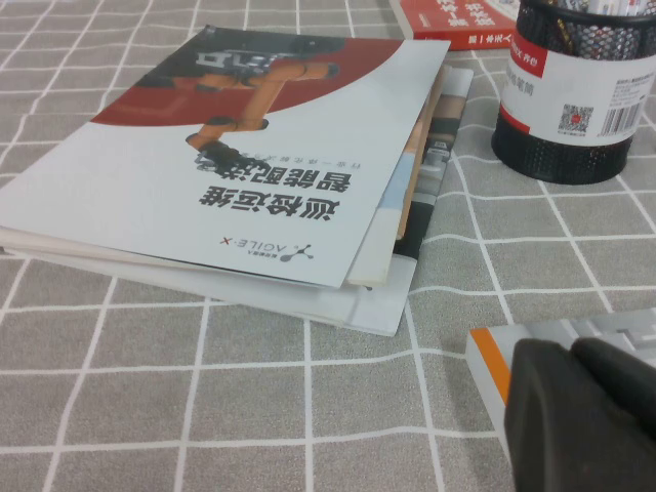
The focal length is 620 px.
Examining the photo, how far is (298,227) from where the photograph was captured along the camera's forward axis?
1.047ft

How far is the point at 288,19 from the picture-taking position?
1.921ft

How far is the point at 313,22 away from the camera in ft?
1.91

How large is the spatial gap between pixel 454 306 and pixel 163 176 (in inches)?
7.28

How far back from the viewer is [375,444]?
244 mm

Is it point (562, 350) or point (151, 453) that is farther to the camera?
point (151, 453)

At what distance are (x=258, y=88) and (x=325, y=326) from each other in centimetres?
22.7

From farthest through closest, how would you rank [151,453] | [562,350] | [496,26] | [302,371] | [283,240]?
[496,26] → [283,240] → [302,371] → [151,453] → [562,350]

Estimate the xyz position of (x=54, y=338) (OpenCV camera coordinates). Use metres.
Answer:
(-0.124, 0.039, 0.290)

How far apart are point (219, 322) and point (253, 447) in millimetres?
70

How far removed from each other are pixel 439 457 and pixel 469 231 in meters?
0.14

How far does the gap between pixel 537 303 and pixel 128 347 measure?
7.63 inches

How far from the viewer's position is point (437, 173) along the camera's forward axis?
1.251 ft

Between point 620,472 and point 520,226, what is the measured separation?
0.964ft

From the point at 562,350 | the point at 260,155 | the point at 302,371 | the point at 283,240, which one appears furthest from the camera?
the point at 260,155

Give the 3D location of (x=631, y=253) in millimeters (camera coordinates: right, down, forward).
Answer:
(162, -1, 328)

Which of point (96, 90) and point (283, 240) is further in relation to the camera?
point (96, 90)

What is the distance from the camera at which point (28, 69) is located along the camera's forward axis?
510 mm

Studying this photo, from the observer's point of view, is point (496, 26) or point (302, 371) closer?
point (302, 371)

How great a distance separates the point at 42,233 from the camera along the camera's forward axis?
0.33m

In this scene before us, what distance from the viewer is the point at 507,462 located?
0.780ft

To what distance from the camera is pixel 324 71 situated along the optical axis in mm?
467

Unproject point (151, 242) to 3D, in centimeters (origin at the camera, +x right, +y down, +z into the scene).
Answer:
(-8.7, -0.6, 31.9)
